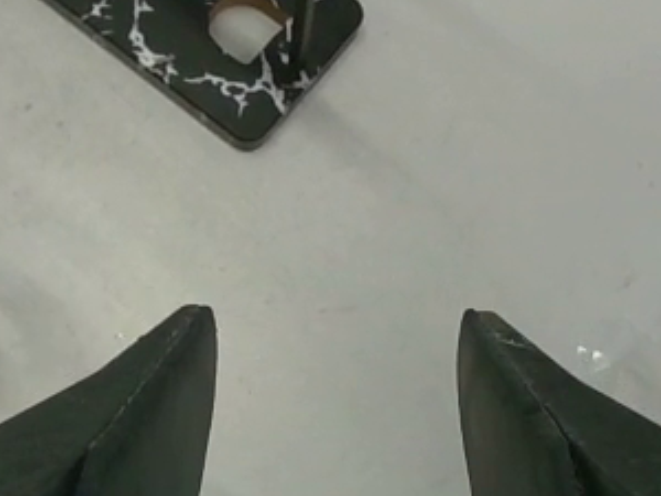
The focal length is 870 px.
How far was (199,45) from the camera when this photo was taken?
58.2 centimetres

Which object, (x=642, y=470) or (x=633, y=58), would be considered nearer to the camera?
(x=642, y=470)

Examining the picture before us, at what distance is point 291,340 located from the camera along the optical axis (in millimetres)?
562

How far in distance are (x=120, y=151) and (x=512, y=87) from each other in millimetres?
286

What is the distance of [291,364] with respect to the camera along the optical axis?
1.829ft

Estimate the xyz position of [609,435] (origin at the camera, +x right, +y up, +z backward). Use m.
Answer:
(0.028, -0.019, -0.088)

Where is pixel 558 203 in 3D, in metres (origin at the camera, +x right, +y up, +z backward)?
(0.164, 0.032, -0.619)

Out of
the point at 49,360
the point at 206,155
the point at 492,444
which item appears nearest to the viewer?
the point at 492,444

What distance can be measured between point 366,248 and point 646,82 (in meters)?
0.264

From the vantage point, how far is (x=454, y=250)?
59.6 cm

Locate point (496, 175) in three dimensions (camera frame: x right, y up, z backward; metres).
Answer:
(0.119, 0.052, -0.616)

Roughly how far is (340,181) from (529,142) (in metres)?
0.146

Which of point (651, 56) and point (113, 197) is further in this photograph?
point (651, 56)

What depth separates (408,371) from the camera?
56.9 cm

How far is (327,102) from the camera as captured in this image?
1.993 ft

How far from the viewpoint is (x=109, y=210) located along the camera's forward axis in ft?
1.844

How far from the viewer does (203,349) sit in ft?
0.448

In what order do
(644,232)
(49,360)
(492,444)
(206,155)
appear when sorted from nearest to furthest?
(492,444)
(49,360)
(206,155)
(644,232)

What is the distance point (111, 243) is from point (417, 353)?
21.1 centimetres

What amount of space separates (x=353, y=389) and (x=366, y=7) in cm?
27.6

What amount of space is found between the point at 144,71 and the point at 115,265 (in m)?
0.130

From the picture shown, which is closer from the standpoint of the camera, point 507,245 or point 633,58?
point 507,245

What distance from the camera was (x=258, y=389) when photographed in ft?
1.805
